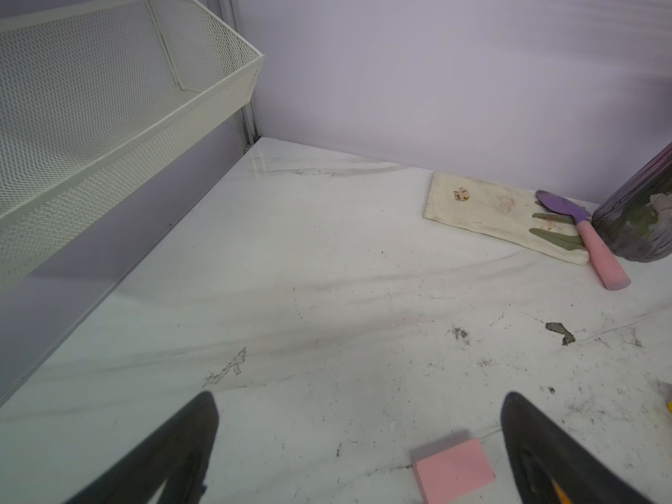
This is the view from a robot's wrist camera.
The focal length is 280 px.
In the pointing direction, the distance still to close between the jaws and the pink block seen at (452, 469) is 2.7 in.
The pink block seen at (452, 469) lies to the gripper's right.
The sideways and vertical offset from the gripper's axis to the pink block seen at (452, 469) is 3.0 in to the right and 6.6 in down.
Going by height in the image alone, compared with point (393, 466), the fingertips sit higher.
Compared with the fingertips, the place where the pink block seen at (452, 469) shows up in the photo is lower.
